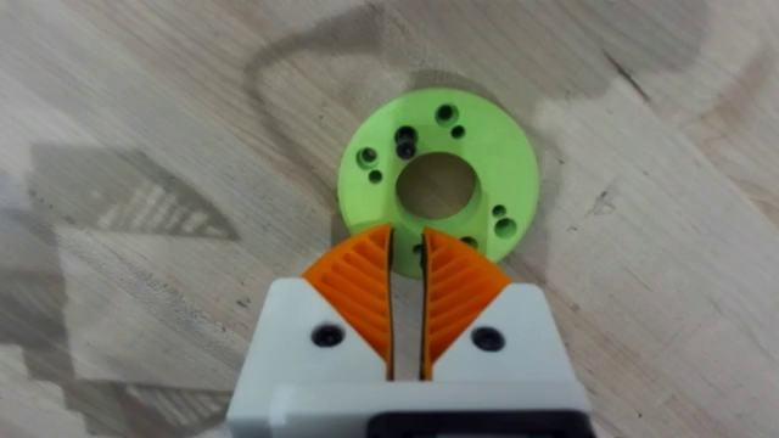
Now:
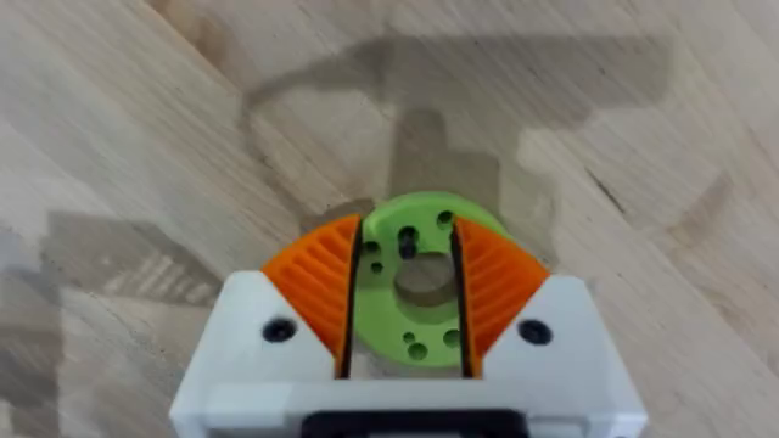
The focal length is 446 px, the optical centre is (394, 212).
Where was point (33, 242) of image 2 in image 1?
[20, 179]
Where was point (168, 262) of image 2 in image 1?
[159, 191]
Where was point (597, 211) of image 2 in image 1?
[617, 100]
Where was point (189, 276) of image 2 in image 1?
[183, 205]
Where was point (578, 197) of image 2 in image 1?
[596, 86]
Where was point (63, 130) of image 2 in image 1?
[32, 53]
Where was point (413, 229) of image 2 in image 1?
[411, 129]
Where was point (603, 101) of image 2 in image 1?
out of view
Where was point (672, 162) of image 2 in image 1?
[704, 36]
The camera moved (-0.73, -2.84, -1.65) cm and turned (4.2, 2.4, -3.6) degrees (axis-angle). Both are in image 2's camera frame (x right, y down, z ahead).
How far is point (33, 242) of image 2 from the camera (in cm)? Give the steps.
In image 1: (20, 179)
Lens distortion: small
With the camera's turn undone = (20, 179) rotated by (-4.2, -2.4, 3.6) degrees = (-9, 186)
Disparity in y = 186 − 242 = -56 px
Pixels from centre = 186 − 212 = -26 px
Depth = (focal length × move down − pixels from centre × move ahead) / disparity = (446 × (-2.84) − (-26) × (-1.65)) / (-56) = (-1266.64 − 42.9) / (-56) = -1309.54 / (-56) = 23.4 cm
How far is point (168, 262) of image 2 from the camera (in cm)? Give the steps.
In image 1: (159, 191)
Lens distortion: small
With the camera's turn undone = (159, 191) rotated by (-4.2, -2.4, 3.6) degrees = (136, 208)
Disparity in y = 208 − 262 = -54 px
Pixels from centre = 208 − 212 = -4 px
Depth = (focal length × move down − pixels from centre × move ahead) / disparity = (446 × (-2.84) − (-4) × (-1.65)) / (-54) = (-1266.64 − 6.6) / (-54) = -1273.24 / (-54) = 23.6 cm
